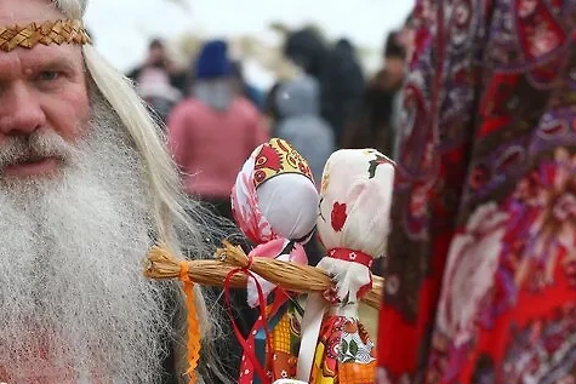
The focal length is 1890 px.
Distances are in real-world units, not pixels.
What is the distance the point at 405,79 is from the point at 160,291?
5.88 ft

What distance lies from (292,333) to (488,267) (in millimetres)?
1426

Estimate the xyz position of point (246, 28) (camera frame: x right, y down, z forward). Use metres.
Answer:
(-0.41, -1.62, 18.81)

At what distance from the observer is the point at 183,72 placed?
1423cm

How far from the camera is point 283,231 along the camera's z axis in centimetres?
307

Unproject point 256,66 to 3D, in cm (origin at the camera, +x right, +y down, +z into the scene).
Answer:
(-30, -118, 1774)

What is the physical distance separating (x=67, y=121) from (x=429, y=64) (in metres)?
1.85

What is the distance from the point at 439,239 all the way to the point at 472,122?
0.11m

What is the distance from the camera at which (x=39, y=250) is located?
11.2 feet

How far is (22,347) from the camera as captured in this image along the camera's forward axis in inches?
130

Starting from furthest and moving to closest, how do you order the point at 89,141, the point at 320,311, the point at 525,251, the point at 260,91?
1. the point at 260,91
2. the point at 89,141
3. the point at 320,311
4. the point at 525,251

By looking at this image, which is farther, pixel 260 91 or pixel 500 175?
pixel 260 91

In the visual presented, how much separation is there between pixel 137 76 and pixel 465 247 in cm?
1185

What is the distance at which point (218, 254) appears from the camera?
2969 mm

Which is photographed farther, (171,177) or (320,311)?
(171,177)

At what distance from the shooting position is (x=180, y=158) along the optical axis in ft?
32.0

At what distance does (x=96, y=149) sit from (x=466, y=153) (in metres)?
1.94

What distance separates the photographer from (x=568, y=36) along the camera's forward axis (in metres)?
1.58

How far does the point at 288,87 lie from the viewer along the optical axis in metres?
10.8

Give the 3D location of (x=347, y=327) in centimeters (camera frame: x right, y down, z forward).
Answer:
(9, 21, 291)

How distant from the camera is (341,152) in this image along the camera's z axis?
3076 millimetres

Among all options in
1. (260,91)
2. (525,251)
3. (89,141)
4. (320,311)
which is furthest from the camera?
(260,91)
